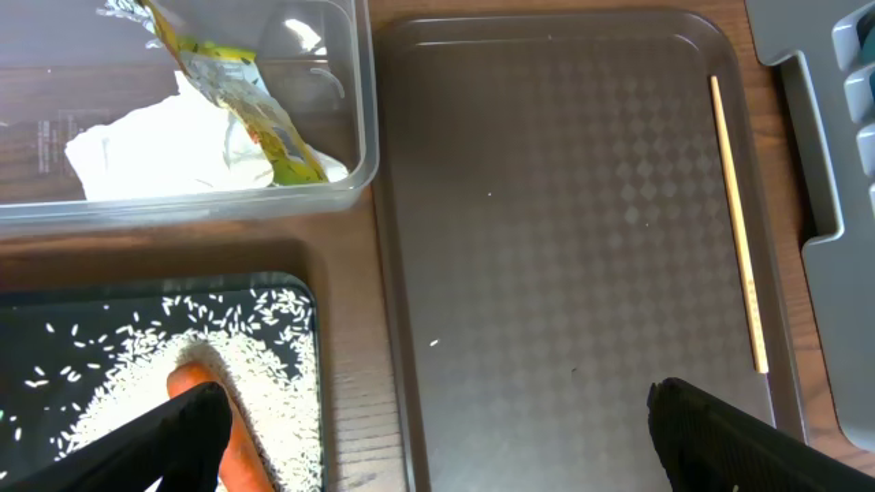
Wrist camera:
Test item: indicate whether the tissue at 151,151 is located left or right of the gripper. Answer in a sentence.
It's left for the tissue at 151,151.
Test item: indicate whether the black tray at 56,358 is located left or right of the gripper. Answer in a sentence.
It's left for the black tray at 56,358.
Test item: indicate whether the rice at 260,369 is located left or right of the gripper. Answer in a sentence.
It's left for the rice at 260,369.
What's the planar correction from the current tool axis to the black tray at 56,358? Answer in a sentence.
Shift 9.6 in left and 4.5 in down.
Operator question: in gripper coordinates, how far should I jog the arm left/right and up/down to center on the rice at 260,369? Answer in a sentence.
It's 4.7 in left and 5.2 in down in the gripper's frame.
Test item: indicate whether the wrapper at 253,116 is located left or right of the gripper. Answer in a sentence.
It's left for the wrapper at 253,116.
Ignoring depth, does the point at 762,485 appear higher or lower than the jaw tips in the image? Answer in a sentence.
In the image, the point at 762,485 appears lower than the jaw tips.
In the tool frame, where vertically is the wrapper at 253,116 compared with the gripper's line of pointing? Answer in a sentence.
Nudge it 1.0 in up.
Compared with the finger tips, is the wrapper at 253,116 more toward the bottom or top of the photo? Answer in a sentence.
The wrapper at 253,116 is closer to the top edge than the finger tips.
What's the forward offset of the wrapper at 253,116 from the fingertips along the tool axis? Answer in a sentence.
The wrapper at 253,116 is 8.0 in ahead.
